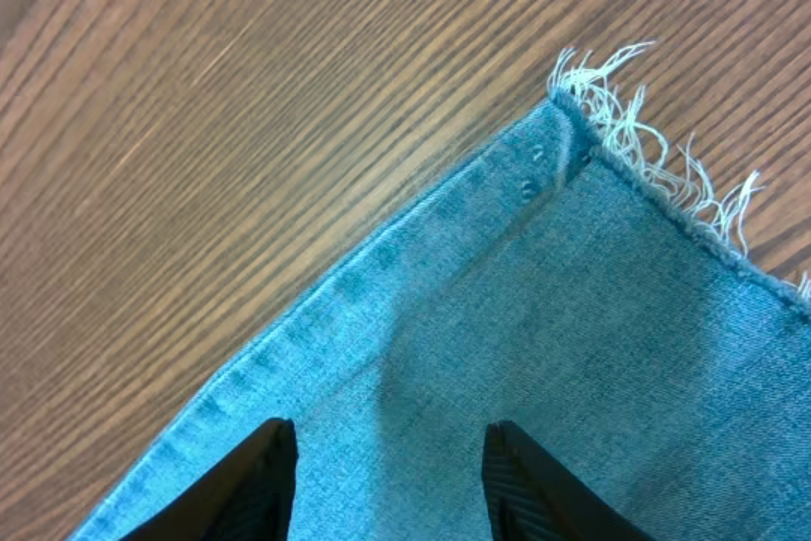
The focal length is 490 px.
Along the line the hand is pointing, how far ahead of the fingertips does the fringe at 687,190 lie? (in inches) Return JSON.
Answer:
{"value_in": 2.9}
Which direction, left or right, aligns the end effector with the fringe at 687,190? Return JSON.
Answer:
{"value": "right"}
